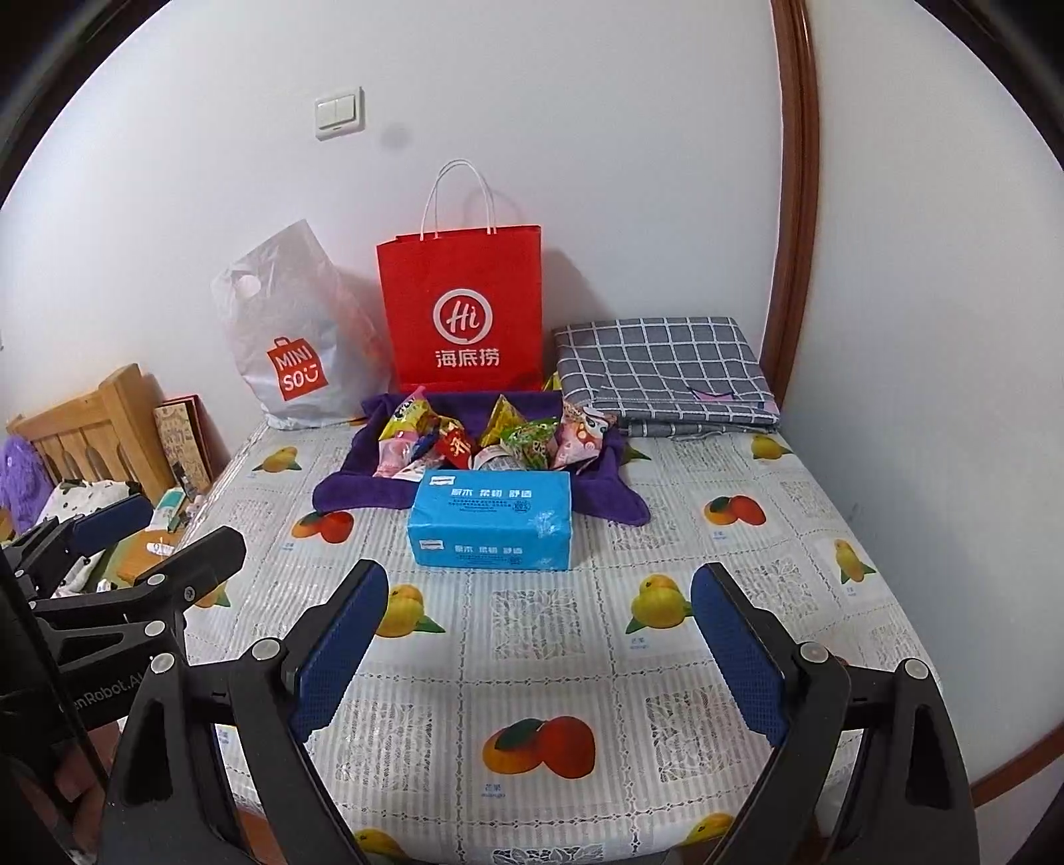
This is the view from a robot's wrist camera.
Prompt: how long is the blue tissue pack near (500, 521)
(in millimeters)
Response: Probably 152 millimeters.

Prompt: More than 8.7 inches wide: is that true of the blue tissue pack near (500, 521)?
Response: no

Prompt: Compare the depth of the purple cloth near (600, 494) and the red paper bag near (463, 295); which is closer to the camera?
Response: The purple cloth, it seems.

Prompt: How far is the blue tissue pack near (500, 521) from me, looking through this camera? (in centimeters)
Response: 36.7 centimeters from the camera.

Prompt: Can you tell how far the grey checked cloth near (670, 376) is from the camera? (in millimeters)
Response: Estimated at 616 millimeters.

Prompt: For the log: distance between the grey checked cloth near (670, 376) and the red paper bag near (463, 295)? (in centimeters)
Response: About 33.7 centimeters.

